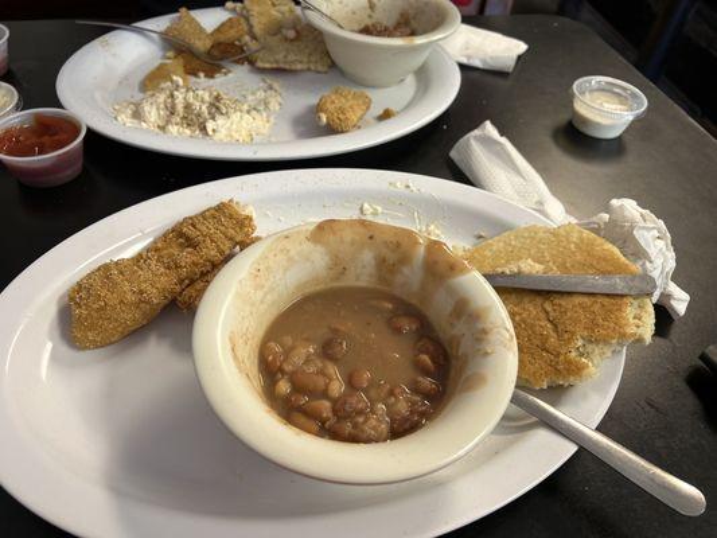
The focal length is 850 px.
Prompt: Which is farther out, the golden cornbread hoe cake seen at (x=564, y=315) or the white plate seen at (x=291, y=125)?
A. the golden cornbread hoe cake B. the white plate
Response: B

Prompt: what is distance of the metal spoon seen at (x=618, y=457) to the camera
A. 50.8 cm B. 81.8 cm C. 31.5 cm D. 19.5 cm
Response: C

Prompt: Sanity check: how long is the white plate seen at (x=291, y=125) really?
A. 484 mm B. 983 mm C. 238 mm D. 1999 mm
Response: C

